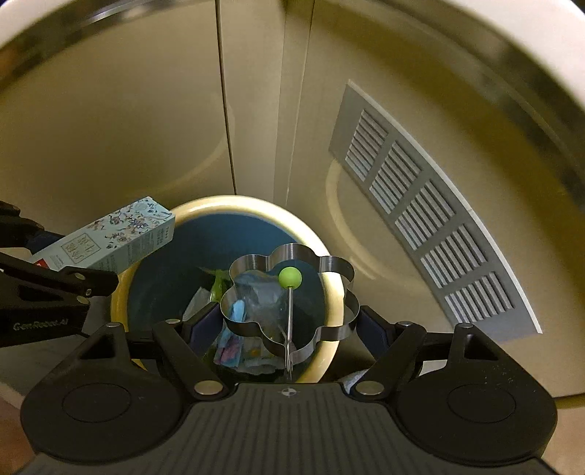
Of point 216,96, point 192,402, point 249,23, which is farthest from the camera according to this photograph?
point 216,96

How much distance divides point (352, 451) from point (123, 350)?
0.066 meters

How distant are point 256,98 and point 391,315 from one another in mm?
291

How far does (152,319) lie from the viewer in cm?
37.1

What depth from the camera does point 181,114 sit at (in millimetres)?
245

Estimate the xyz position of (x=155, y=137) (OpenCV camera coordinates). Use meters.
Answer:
(-0.144, -0.114, 0.249)

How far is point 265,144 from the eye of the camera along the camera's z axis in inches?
14.10

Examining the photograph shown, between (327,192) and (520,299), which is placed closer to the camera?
(520,299)

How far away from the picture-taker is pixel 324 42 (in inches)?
7.08

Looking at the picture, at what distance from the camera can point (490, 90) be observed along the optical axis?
9.2cm

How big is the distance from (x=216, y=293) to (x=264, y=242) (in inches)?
6.98

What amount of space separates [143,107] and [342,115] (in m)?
0.185

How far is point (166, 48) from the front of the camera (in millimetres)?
171

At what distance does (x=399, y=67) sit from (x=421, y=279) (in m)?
0.166

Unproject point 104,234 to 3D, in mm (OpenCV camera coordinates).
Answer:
(-139, -8, 169)

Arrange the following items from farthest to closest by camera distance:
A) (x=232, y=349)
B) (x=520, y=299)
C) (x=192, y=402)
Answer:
(x=232, y=349) → (x=520, y=299) → (x=192, y=402)

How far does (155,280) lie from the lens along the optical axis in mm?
366

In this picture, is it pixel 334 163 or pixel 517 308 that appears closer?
pixel 517 308

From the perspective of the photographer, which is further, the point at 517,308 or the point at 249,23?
the point at 249,23

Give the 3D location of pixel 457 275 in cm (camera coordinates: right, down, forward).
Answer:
(11.9, 2.2, 17.2)

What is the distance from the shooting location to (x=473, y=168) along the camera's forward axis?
0.416ft

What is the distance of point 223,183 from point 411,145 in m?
0.283

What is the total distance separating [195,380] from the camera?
0.059 m
